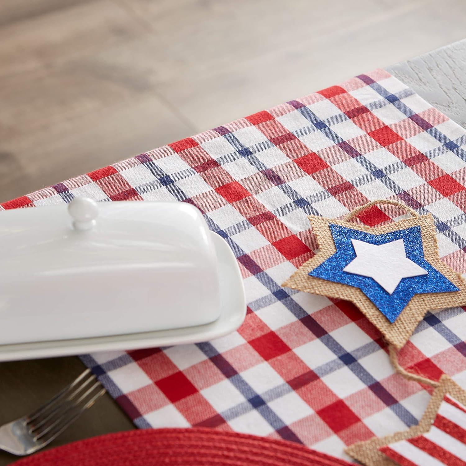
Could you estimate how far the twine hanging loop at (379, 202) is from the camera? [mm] 680 mm
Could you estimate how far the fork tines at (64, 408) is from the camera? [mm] 558 mm
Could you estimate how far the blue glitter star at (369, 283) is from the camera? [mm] 619 mm
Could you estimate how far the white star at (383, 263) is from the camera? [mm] 632 mm
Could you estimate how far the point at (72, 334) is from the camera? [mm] 559 mm
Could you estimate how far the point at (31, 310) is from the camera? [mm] 549 mm
